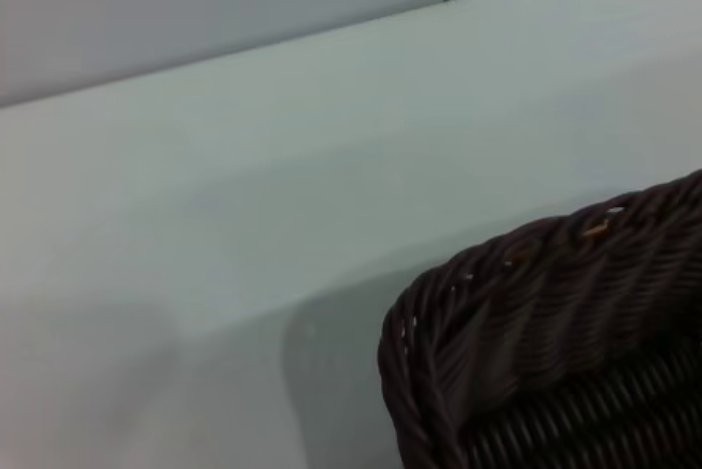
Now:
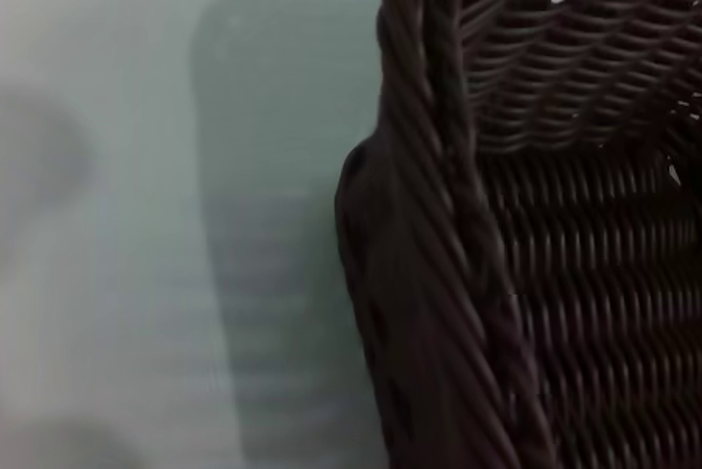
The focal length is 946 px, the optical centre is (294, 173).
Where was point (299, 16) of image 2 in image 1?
[353, 304]
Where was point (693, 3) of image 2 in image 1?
[642, 259]
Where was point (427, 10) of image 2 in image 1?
[411, 372]
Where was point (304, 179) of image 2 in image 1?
[385, 442]
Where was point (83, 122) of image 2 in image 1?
[210, 445]
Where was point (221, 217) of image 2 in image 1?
out of view
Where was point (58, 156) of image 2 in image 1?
out of view
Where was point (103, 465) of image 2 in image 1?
out of view
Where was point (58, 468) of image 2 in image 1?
out of view
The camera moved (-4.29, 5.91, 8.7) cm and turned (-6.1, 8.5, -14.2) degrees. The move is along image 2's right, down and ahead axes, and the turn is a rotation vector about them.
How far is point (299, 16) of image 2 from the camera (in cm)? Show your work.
Match in image 1: (353, 304)
Lens distortion: small
Corrected for the turn = (353, 304) rotated by (6.1, -8.5, 14.2) degrees = (192, 197)
Parallax in y = 197 - 16 = 181 px
Pixels from centre = 197 - 173 = 24 px
Depth = (focal length * move down - pixels from centre * move ahead) / parallax = (946 * 5.91 - 24 * 8.7) / 181 = (5590.86 - 208.8) / 181 = 5382.06 / 181 = 29.7 cm
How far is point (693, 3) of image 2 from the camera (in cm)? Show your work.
Match in image 1: (642, 259)
Lens distortion: small
Corrected for the turn = (642, 259) rotated by (6.1, -8.5, 14.2) degrees = (471, 219)
Parallax in x = 471 - 693 = -222 px
Pixels from centre = 471 - 294 = 177 px
Depth = (focal length * move right - pixels from centre * move ahead) / parallax = (946 * (-4.29) - 177 * 8.7) / (-222) = (-4058.34 - 1539.9) / (-222) = -5598.24 / (-222) = 25.2 cm
